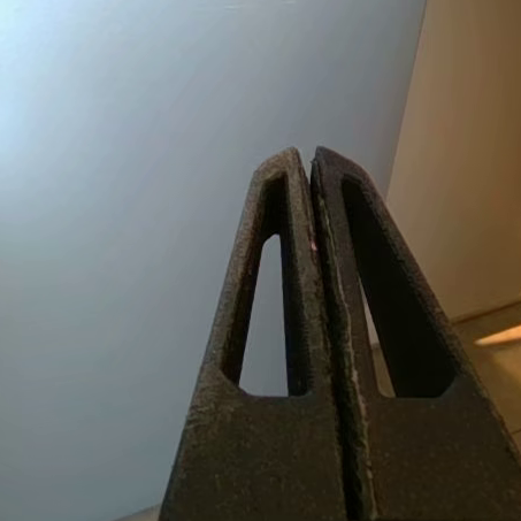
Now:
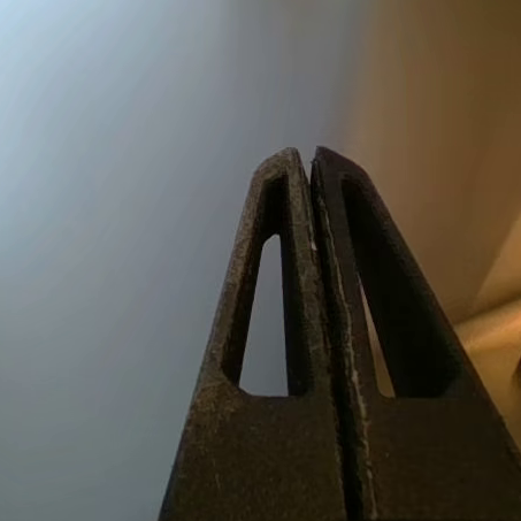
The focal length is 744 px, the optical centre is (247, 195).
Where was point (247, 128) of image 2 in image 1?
[300, 98]
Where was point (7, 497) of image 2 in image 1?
[37, 459]
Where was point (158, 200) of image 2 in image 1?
[204, 168]
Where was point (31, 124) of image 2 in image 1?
[79, 82]
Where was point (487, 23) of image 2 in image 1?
out of view
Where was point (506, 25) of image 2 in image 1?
out of view
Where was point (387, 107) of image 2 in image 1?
[445, 86]
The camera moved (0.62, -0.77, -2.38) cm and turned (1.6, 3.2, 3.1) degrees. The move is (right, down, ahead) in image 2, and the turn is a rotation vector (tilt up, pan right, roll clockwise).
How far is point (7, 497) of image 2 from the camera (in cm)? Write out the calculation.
Same point in image 1: (37, 459)
Lens distortion: small
Without the rotation = (37, 459) rotated by (-1.6, -3.2, -3.1) degrees = (5, 500)
Parallax in y = 500 - 497 = 3 px, too small to triangulate
Depth by eye ≈ 80.0 cm
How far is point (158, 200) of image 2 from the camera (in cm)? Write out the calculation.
Same point in image 1: (204, 168)
Lens distortion: small
Without the rotation = (204, 168) rotated by (-1.6, -3.2, -3.1) degrees = (161, 192)
Parallax in y = 192 - 200 = -8 px, too small to triangulate
Depth by eye ≈ 71.8 cm
